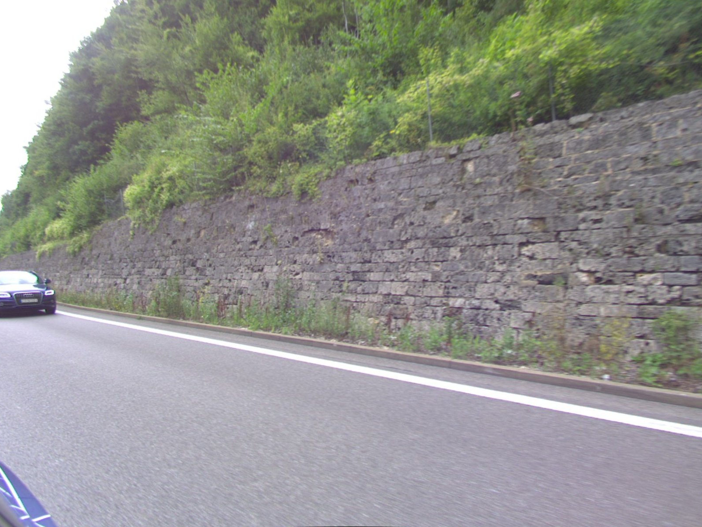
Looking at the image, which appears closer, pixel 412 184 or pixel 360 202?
pixel 412 184

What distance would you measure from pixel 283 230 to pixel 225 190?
432 cm

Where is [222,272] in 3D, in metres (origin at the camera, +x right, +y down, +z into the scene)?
(-3.82, 0.25, 12.98)

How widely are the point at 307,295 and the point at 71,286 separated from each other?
63.8ft

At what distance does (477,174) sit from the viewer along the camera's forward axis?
26.2ft

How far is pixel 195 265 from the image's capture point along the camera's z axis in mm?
14073

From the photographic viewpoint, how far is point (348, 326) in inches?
345

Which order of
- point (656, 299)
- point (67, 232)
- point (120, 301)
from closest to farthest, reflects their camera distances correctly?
point (656, 299)
point (120, 301)
point (67, 232)

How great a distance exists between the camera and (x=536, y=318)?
676cm

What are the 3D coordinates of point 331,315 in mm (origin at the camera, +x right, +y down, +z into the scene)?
(-410, 1040, 9033)

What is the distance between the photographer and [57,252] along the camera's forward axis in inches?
1105

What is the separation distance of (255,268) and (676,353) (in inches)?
368

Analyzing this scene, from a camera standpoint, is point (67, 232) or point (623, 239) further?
point (67, 232)

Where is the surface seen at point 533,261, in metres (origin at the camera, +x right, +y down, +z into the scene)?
(2.91, -0.02, 6.96)

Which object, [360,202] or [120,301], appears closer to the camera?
[360,202]

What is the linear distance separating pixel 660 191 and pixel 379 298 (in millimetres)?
4937

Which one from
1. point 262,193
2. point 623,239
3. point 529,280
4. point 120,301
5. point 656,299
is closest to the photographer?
point 656,299

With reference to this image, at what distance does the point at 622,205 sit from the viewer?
6343mm

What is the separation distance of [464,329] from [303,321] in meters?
3.77

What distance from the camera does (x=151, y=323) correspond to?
1292 centimetres

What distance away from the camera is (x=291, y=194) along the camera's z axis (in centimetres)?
1160

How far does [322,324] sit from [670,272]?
243 inches

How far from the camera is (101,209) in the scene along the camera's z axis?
23.2m
